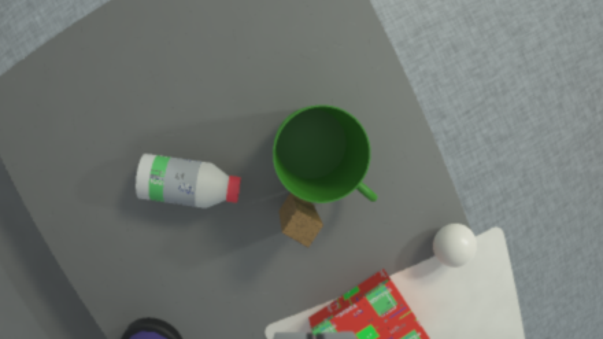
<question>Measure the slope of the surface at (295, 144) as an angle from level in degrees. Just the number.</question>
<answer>0</answer>
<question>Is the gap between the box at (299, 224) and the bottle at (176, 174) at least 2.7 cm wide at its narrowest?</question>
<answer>Yep.</answer>
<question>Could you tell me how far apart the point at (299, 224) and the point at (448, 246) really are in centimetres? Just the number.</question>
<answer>19.7</answer>
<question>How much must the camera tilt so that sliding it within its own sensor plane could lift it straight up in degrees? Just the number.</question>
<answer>80</answer>
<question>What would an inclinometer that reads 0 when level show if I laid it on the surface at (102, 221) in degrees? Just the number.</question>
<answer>0</answer>
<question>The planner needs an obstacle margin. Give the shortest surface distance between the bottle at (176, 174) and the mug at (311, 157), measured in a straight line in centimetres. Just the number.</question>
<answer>4.6</answer>
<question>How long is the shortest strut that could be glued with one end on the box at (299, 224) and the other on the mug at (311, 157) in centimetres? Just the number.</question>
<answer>1.5</answer>
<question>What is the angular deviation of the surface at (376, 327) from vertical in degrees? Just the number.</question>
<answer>90</answer>
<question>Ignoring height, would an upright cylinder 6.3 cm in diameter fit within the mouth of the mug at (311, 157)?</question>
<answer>Yep.</answer>
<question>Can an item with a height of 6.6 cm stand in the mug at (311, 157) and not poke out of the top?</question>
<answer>Yep.</answer>
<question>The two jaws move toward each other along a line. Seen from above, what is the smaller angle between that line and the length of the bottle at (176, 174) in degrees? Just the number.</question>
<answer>8</answer>
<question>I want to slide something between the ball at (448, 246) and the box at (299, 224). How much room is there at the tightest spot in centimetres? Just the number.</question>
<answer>15.9</answer>
